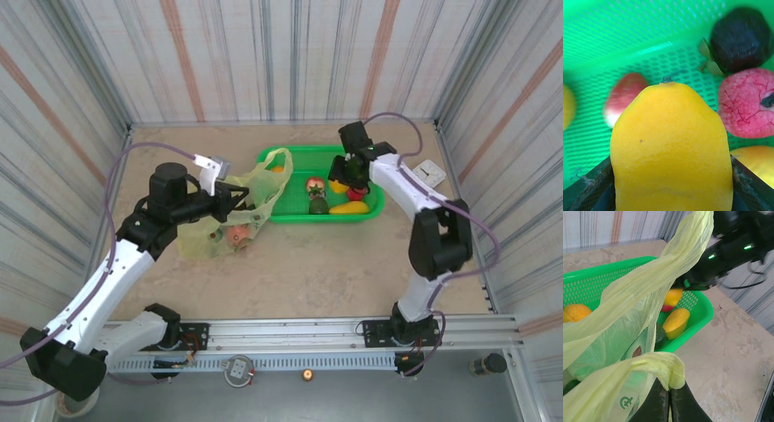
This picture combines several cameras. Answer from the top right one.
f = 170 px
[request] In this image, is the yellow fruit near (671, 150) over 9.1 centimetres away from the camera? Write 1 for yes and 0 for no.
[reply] 0
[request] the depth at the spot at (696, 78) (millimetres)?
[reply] Roughly 206 millimetres from the viewpoint.
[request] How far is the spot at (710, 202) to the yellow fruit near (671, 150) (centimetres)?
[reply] I get 2.8 centimetres.
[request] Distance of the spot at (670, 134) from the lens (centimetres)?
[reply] Around 7.1 centimetres.
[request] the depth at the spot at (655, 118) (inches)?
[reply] About 2.9 inches.
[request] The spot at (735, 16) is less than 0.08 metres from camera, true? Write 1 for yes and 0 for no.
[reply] 0
